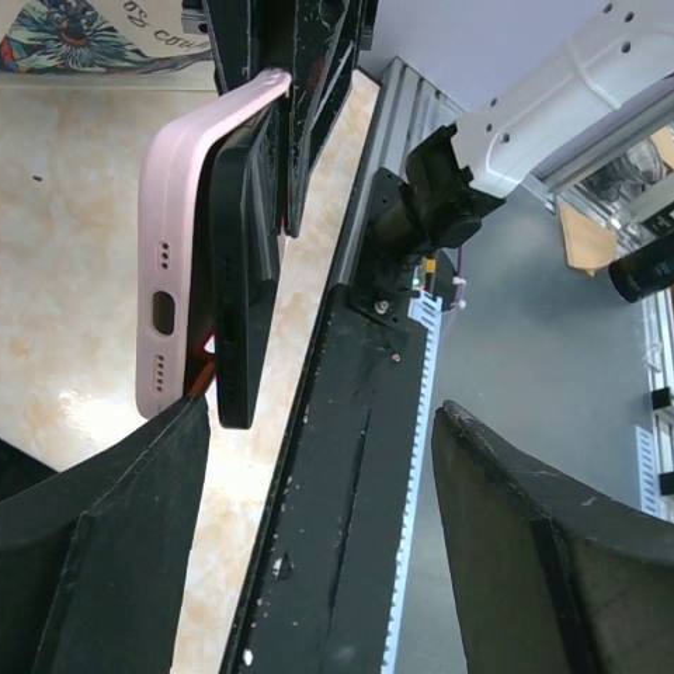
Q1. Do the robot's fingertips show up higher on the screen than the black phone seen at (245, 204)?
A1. No.

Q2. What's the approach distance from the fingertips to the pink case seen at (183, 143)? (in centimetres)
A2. Approx. 2.8 centimetres.

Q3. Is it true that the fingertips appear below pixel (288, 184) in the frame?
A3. Yes.

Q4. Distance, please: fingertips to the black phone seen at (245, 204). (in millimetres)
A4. That's about 54 millimetres.

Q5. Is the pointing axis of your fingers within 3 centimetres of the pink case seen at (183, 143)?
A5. no

